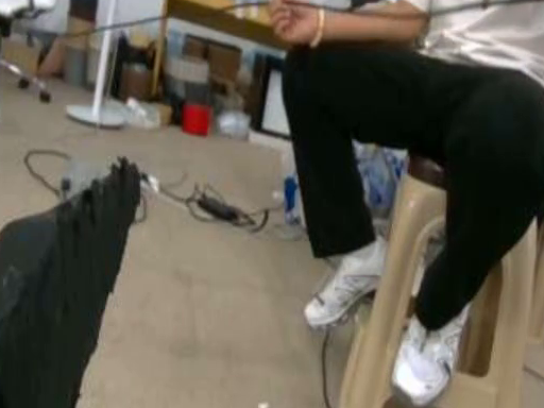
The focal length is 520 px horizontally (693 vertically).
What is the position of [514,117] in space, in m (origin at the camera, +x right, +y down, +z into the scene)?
(0.419, -0.112, 0.849)

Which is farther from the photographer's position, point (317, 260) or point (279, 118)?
point (279, 118)

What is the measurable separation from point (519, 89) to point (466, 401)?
0.471 meters

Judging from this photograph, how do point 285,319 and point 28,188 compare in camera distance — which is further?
point 28,188

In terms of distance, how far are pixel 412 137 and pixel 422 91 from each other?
0.261 feet

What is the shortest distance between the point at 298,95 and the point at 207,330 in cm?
49.3

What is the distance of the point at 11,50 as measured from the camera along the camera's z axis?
3487 millimetres

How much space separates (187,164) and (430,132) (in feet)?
5.906

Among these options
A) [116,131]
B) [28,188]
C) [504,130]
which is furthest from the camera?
[116,131]

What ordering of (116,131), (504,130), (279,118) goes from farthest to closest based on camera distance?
1. (279,118)
2. (116,131)
3. (504,130)

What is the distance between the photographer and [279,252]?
192.1 centimetres

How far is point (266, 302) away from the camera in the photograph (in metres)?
1.525

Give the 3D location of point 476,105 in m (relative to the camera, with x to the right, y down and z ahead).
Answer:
(0.372, -0.134, 0.900)

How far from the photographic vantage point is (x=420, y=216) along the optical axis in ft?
3.267

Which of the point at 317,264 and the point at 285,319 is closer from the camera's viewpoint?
the point at 285,319

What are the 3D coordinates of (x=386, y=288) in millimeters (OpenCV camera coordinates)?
(236, 126, 1036)

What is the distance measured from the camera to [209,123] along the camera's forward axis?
11.829 feet

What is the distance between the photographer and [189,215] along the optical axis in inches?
80.27

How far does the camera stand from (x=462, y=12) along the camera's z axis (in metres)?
1.082

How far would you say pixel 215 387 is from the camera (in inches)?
43.82

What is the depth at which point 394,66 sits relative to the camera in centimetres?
108.0

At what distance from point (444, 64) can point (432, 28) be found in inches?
6.20

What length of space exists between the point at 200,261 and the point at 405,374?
2.869 ft
